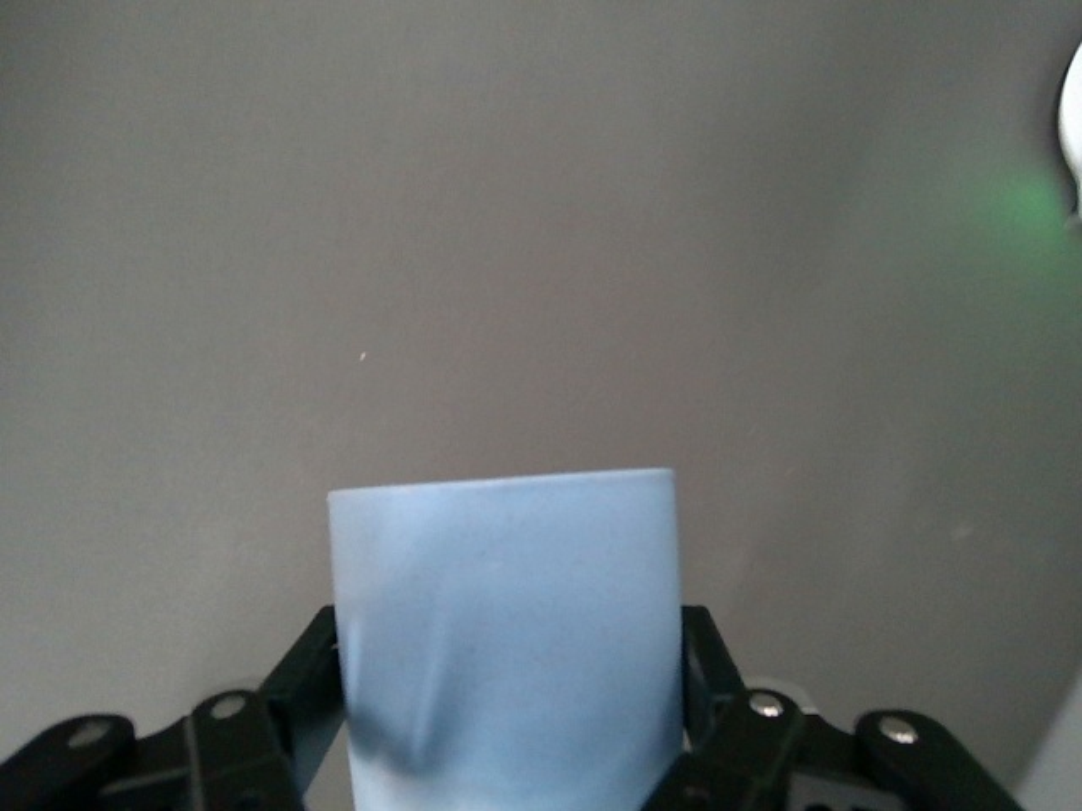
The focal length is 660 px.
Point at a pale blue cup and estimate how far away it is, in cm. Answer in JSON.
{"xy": [509, 607], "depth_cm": 11.4}
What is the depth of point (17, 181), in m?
0.439
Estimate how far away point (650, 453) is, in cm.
51.7
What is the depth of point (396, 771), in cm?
12.0
